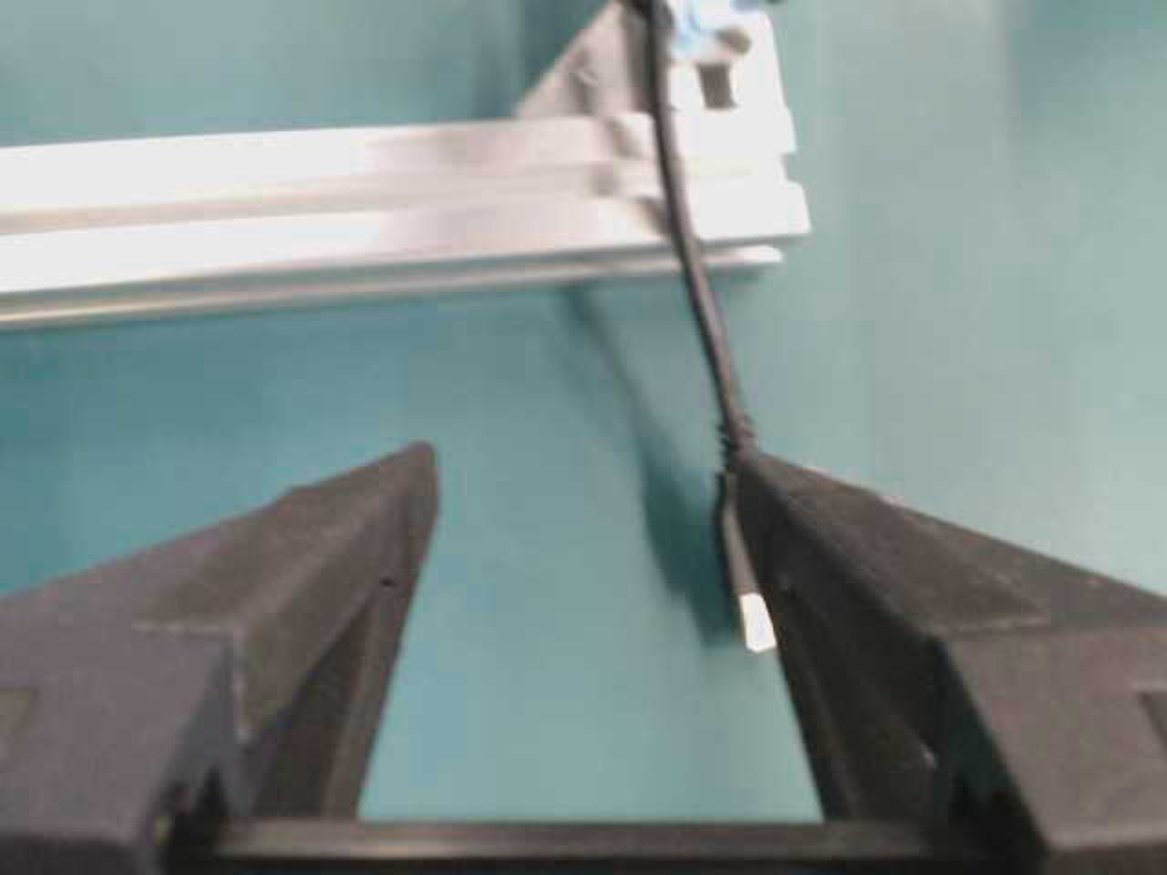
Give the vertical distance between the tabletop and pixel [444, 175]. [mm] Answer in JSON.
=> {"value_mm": 28}
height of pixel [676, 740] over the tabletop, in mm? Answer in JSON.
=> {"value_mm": 0}
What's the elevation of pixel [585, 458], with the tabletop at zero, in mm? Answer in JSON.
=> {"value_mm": 0}
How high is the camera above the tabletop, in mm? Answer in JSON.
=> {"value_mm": 264}
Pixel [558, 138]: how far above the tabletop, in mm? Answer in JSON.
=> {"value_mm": 29}
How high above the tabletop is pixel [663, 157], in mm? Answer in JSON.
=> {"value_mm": 34}
